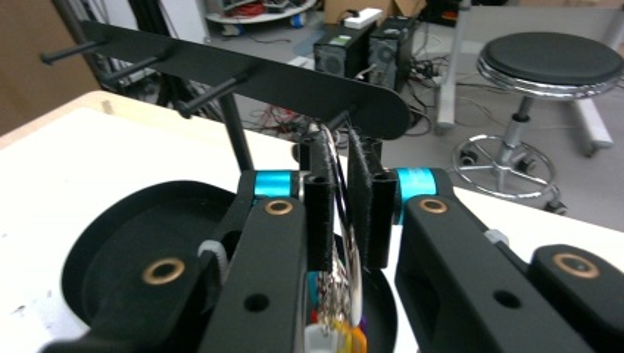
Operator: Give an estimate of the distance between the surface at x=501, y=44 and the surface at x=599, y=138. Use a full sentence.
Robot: A string stretched from the surface at x=501, y=44 to the surface at x=599, y=138 would measure 26.9 in.
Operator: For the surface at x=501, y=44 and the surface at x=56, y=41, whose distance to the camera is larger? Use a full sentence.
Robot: Of the surface at x=501, y=44 and the surface at x=56, y=41, the more distant from the viewpoint is the surface at x=56, y=41.
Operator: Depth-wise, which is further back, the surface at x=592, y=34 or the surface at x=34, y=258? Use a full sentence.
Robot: Checking the surface at x=592, y=34 against the surface at x=34, y=258, the farther from the camera turns out to be the surface at x=592, y=34.
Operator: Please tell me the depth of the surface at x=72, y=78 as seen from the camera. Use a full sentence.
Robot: From the lens, the surface at x=72, y=78 is about 63.5 in away.
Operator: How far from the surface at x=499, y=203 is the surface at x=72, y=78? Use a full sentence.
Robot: A string stretched from the surface at x=72, y=78 to the surface at x=499, y=203 would measure 77.7 in.
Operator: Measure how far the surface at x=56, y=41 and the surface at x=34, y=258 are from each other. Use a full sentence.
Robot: A string stretched from the surface at x=56, y=41 to the surface at x=34, y=258 would measure 65.8 in.
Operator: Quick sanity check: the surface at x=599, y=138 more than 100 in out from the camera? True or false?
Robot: False.
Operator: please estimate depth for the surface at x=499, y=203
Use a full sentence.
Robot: The surface at x=499, y=203 lies at roughly 13.4 in from the camera.
